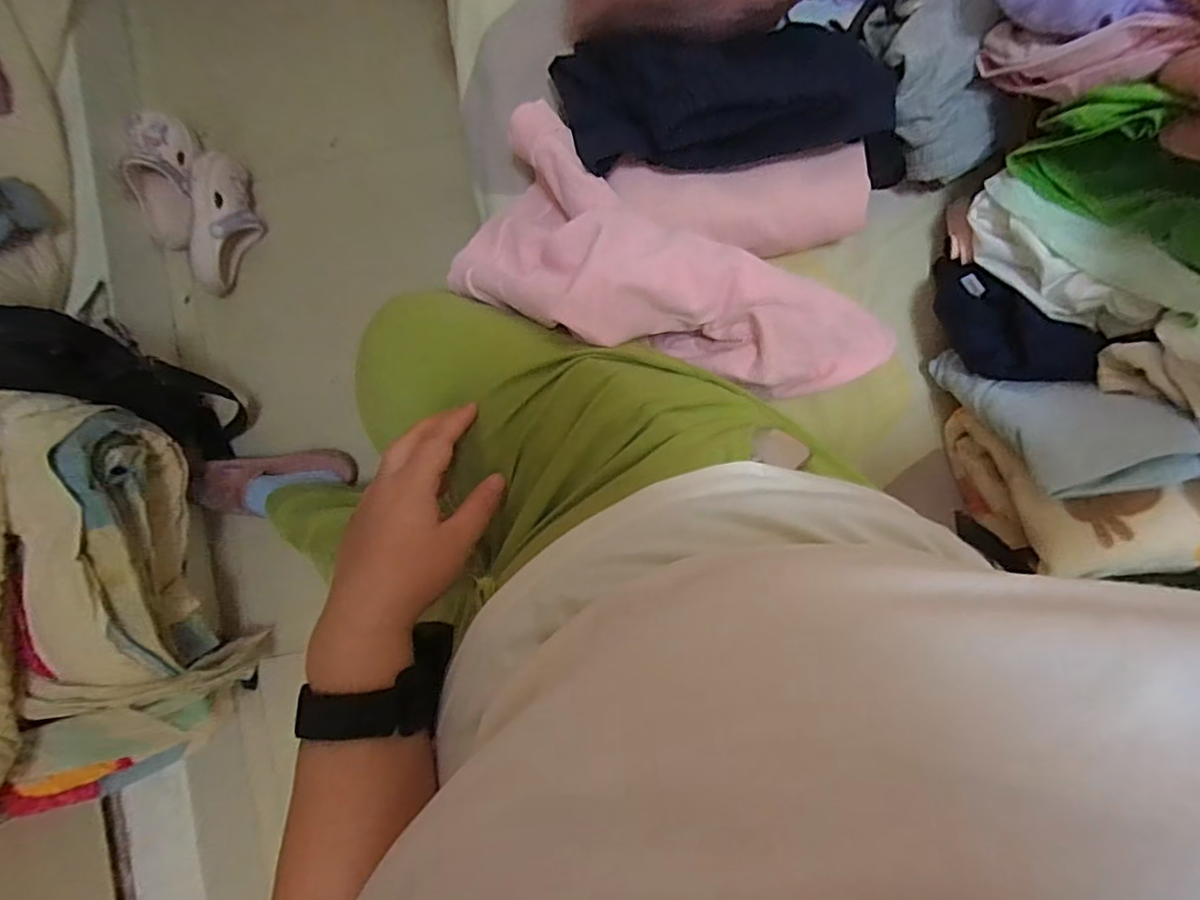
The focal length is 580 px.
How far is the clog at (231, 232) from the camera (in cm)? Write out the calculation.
Edge pixels: (224, 152), (221, 297)
Physical size ≈ 23.1 cm
Size in pixels = sqrt((224 - 221)^2 + (297 - 152)^2) = 145 px
Distance from the camera = focal length * physical size / size in pixels = 580 * 23.1 / 145 = 92.4 cm
